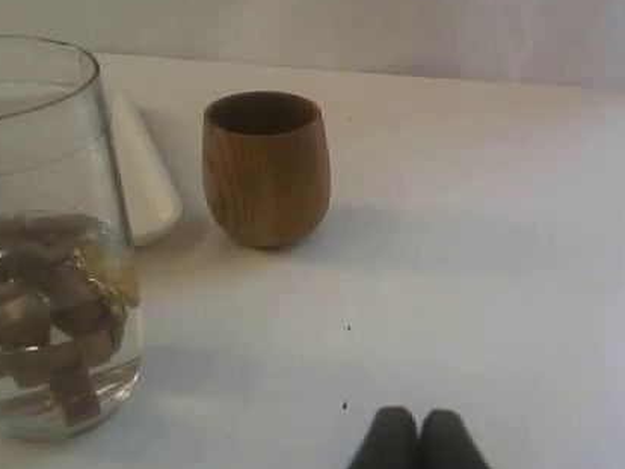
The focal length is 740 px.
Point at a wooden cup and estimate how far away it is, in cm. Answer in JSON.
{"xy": [266, 145], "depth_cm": 41.2}
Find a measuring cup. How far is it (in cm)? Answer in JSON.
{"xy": [35, 296], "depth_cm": 28.3}
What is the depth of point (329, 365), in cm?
37.9
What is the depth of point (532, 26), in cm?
69.4
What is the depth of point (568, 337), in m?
0.407
